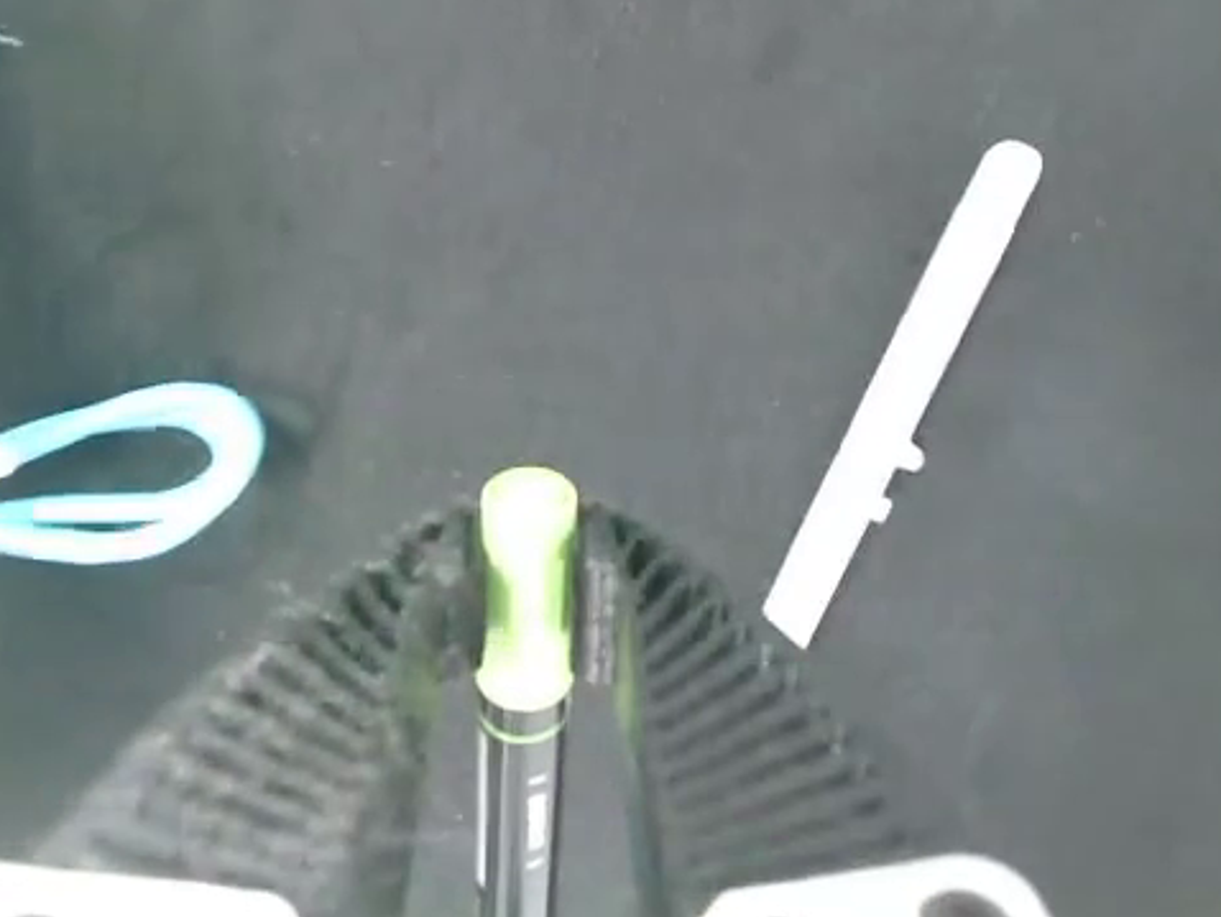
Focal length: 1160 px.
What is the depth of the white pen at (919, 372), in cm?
25.3
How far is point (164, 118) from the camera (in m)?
0.243
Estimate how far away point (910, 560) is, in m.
0.261
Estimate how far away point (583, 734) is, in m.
0.291
